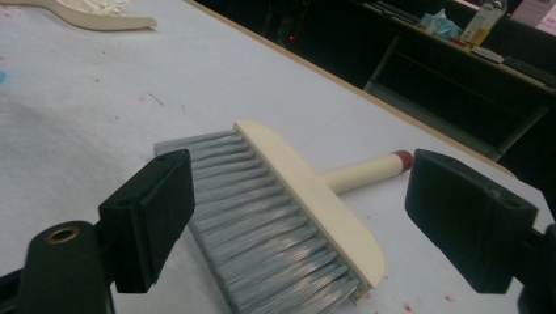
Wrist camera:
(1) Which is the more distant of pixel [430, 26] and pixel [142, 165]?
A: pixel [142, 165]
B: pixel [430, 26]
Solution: B
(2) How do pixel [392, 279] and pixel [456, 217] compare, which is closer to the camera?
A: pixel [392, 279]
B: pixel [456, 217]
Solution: B
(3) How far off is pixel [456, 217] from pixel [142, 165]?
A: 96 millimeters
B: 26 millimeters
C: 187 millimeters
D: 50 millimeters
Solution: C
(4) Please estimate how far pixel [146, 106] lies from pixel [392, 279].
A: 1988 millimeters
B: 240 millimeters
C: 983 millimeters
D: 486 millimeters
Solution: B
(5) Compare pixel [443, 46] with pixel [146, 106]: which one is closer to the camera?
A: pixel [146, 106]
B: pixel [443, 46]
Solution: A
